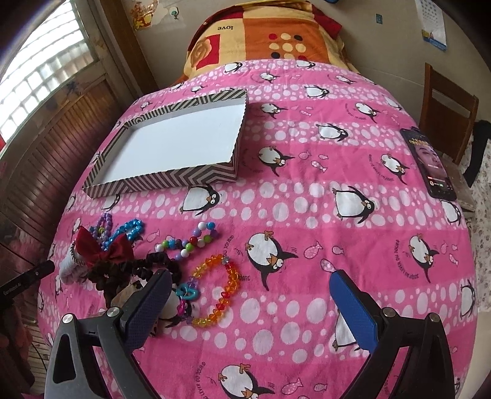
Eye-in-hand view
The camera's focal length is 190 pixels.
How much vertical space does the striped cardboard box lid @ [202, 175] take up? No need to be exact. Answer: 3 centimeters
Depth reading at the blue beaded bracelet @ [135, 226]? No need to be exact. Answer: 24 centimeters
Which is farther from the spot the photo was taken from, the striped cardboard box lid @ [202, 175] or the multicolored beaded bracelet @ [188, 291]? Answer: The striped cardboard box lid
